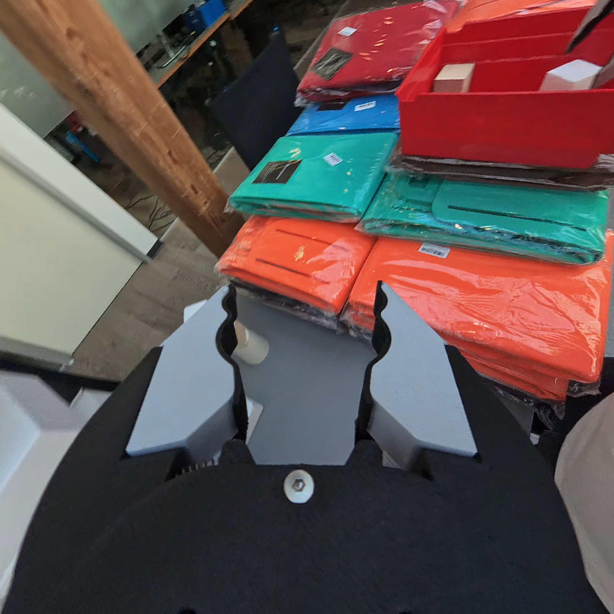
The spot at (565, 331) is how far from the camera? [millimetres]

356 mm

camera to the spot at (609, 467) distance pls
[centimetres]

26.3 cm

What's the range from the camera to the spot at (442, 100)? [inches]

14.6 in

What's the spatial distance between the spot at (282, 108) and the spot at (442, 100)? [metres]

0.901 m

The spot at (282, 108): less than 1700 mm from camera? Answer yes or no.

yes

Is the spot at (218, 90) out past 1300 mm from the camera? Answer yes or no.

yes

